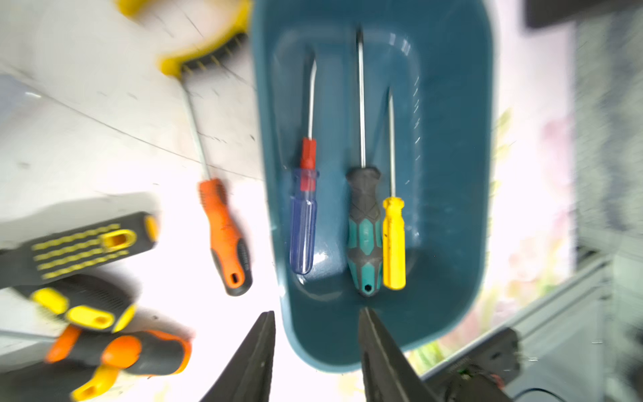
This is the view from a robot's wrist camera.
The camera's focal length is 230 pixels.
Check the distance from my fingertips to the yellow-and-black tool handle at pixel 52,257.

About 15.4 cm straight-line.

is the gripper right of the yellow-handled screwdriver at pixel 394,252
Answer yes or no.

no

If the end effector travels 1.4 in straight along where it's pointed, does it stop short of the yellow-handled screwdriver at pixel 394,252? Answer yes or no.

yes

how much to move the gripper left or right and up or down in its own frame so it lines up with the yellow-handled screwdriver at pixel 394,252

It's 6.4 cm to the right and 3.8 cm down in the gripper's frame.

